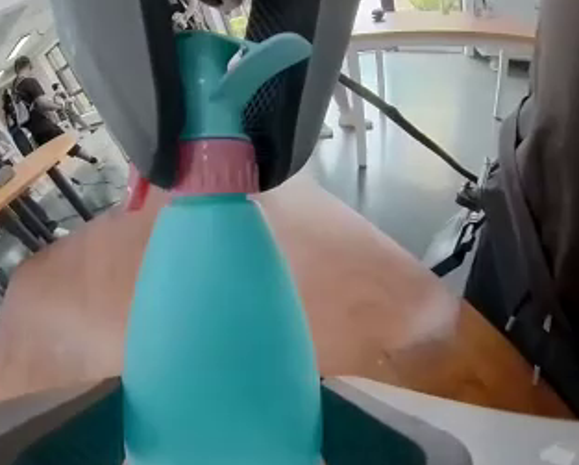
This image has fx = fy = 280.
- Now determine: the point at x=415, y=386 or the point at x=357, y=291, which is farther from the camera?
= point at x=357, y=291
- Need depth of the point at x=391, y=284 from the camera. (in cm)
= 27.8
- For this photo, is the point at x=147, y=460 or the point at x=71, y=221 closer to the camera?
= point at x=147, y=460
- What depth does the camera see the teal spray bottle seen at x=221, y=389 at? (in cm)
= 7.6
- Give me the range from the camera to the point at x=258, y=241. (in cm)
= 9.4
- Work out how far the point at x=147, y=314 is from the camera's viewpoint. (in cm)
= 8.2
